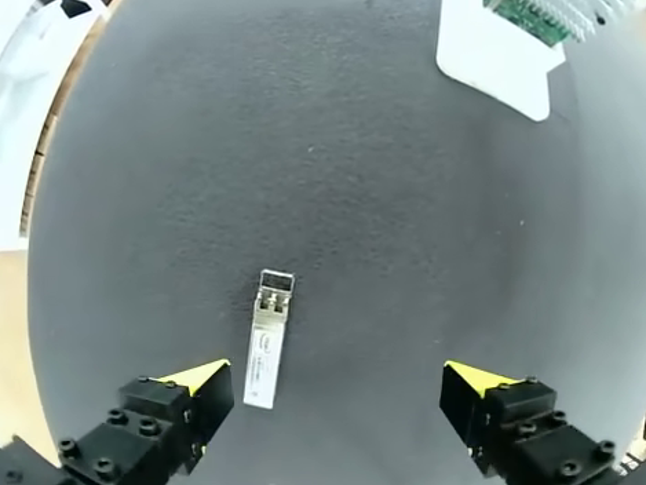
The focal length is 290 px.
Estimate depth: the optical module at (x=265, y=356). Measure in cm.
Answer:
11.9 cm
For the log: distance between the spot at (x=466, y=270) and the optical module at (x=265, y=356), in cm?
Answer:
10.5 cm
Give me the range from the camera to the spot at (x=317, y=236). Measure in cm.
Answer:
12.9 cm
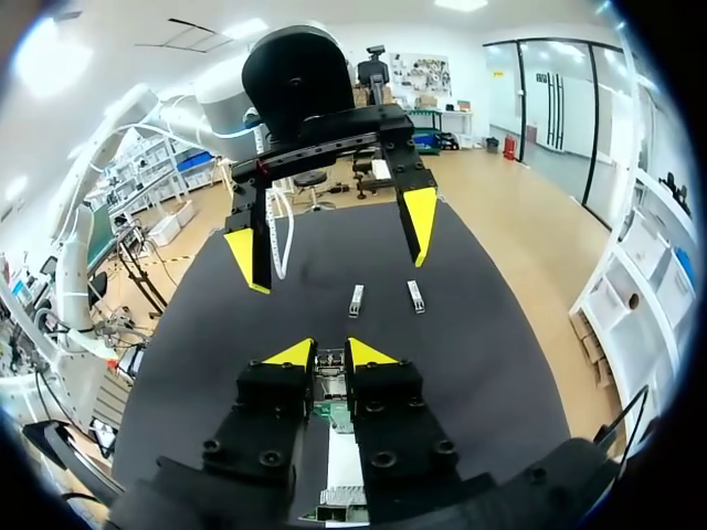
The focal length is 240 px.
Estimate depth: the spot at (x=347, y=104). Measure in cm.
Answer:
14.0 cm
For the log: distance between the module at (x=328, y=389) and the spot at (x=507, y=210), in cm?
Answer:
246.3 cm
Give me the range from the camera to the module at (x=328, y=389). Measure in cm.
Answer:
11.1 cm
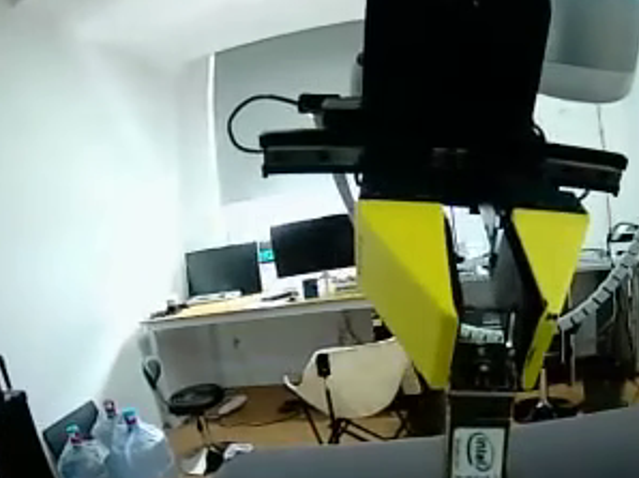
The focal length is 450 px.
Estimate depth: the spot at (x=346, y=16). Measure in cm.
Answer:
300.9 cm
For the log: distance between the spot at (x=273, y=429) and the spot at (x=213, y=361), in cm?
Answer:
105.8 cm
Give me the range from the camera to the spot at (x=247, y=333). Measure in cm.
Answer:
327.5 cm
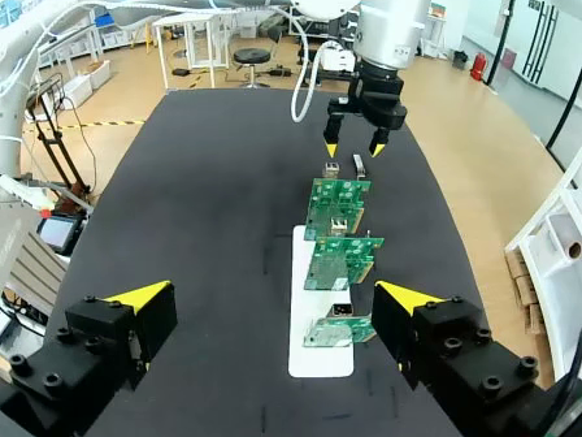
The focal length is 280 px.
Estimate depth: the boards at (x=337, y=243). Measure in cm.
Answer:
26.0 cm
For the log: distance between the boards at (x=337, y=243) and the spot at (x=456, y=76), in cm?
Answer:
415.0 cm
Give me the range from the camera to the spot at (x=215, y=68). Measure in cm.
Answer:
255.7 cm
